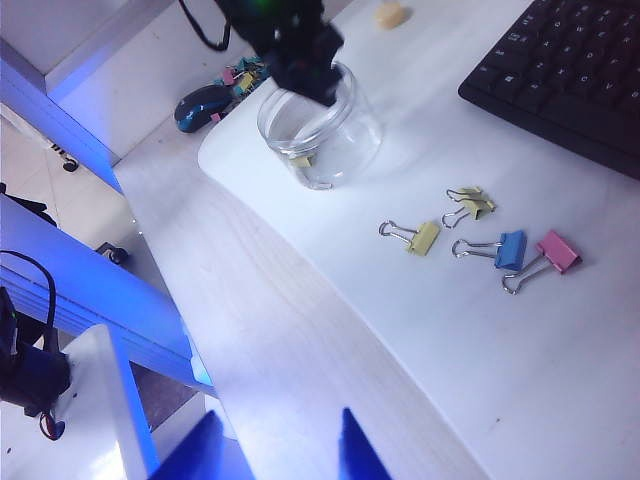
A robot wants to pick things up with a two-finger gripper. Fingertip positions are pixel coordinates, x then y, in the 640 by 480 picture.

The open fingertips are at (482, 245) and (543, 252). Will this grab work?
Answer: No

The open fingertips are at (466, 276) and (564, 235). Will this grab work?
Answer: No

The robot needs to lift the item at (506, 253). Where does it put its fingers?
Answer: [[506, 282], [518, 224]]

